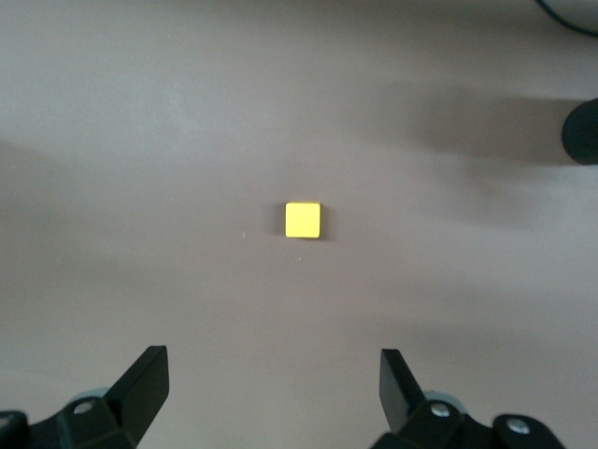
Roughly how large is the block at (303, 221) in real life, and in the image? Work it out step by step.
True span ≈ 5.5 cm
Opposite edges: (303, 201), (303, 238)
Span in pixels = 238 - 201 = 37 px
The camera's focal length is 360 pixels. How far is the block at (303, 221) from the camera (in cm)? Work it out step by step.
Distance = focal length × true span / span in pixels = 360 × 5.5 / 37 = 53.5 cm
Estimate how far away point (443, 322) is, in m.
0.59
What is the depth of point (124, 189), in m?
0.60
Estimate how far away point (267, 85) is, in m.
0.57
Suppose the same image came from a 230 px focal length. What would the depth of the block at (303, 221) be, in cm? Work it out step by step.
Distance = focal length × true span / span in pixels = 230 × 5.5 / 37 = 34.2 cm
